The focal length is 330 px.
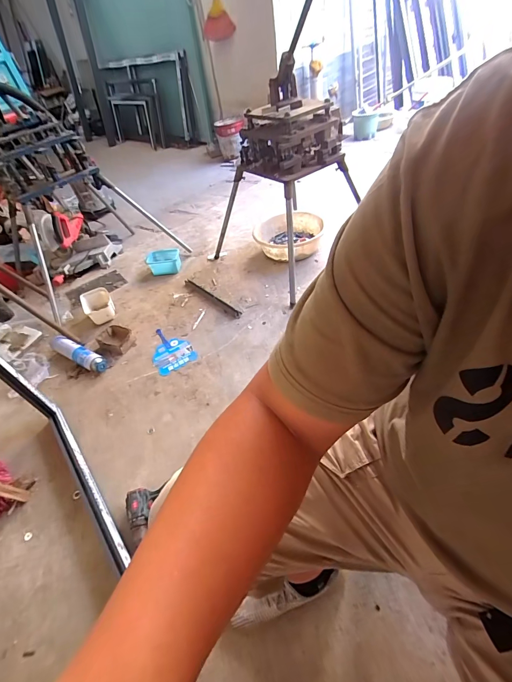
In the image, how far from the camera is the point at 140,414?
1138 millimetres

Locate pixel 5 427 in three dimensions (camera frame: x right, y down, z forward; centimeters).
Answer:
(-88.2, 30.3, 114.5)

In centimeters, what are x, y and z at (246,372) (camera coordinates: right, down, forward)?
(-3.6, 12.1, 123.9)

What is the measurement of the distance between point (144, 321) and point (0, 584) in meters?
0.988

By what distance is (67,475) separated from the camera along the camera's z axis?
1.028 meters

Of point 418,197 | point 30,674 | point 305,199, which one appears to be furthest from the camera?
point 305,199

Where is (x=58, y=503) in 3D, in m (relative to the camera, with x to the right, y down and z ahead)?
(-0.590, 0.485, 0.973)

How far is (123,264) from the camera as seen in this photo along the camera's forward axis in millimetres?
1884

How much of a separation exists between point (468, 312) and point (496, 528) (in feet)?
0.732

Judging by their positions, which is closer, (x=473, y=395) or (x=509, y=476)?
(x=473, y=395)

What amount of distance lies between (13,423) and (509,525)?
139.1cm

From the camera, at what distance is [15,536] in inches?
35.94

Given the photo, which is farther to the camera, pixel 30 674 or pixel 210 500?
pixel 30 674

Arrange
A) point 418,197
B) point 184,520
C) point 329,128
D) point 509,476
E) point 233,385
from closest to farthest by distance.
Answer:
point 418,197 → point 184,520 → point 509,476 → point 233,385 → point 329,128

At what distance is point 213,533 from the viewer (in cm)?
21.9

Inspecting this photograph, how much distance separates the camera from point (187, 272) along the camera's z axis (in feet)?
5.724

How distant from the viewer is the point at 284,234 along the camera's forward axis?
5.971 feet

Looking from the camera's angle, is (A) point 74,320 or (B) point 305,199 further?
(B) point 305,199

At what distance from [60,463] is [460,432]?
3.817ft

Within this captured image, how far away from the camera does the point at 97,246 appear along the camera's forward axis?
199.8 cm

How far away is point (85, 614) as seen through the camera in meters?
0.781

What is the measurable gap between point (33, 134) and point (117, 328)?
952 millimetres

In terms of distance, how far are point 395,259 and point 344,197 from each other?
149.7 cm
